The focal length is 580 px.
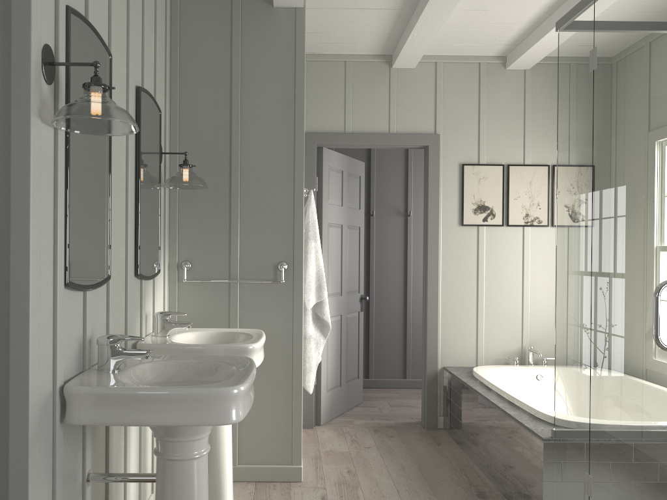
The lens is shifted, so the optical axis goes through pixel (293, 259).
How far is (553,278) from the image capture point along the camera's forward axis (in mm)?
4304

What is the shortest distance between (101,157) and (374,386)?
4168 mm

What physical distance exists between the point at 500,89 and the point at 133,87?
2921 mm

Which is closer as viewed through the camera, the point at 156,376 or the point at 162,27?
the point at 156,376

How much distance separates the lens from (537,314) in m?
4.30

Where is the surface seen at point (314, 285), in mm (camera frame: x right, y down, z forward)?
(127, 155, 3365)

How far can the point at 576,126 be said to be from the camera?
96.3 inches

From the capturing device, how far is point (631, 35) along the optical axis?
2053 millimetres

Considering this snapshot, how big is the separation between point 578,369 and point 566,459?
0.42 m

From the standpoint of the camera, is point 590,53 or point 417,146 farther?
point 417,146

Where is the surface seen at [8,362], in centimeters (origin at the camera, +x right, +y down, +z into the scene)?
(-74, 27, 149)

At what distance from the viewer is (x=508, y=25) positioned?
372 cm

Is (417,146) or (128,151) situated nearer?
(128,151)

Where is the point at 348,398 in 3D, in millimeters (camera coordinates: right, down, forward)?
(460, 1160, 4778)

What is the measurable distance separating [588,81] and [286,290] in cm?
179

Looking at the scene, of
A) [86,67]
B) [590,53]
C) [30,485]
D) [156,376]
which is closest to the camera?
[30,485]

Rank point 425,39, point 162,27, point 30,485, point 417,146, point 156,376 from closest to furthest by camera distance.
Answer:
point 30,485 < point 156,376 < point 162,27 < point 425,39 < point 417,146

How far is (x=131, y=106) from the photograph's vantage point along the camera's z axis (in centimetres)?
240

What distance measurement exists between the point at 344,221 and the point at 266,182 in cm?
152

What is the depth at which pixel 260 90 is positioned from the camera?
10.7 feet

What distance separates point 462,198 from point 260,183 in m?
1.77

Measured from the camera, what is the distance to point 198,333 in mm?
2927

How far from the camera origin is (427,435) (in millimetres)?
4138
